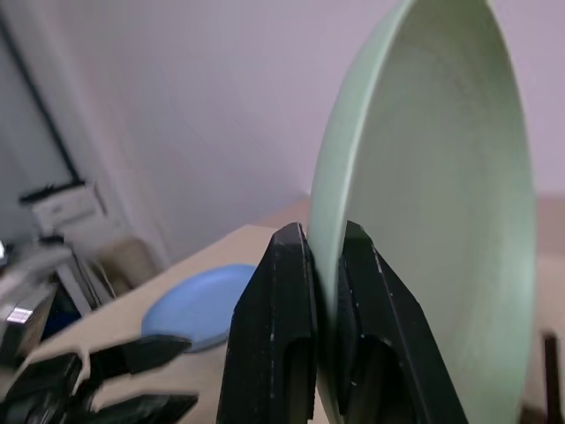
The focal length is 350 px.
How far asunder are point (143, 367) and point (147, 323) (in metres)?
0.270

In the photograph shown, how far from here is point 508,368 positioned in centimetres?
17.2

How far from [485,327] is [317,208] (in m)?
0.158

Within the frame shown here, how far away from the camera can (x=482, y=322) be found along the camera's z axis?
18.2 centimetres

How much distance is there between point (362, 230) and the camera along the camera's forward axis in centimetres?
7.8

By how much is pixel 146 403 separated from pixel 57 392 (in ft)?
0.162

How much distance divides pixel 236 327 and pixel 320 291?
0.018 m

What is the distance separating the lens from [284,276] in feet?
0.218

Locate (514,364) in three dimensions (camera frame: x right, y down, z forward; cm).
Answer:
(11.8, 7.7, 17.3)

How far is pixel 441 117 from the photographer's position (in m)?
0.151

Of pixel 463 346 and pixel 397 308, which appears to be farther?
pixel 463 346

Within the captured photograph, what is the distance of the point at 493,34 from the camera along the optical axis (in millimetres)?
144

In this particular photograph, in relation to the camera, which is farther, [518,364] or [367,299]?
[518,364]

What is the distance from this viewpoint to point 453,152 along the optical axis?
0.538ft

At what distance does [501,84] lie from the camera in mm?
166

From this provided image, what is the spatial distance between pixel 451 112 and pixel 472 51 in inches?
1.00

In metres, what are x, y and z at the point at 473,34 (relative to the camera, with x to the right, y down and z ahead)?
(0.079, -0.071, 0.140)

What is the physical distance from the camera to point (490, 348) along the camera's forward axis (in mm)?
176

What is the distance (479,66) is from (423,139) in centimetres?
4.7

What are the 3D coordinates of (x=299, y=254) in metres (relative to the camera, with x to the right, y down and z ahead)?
(0.004, 0.009, 0.072)

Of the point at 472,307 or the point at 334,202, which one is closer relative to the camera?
the point at 334,202
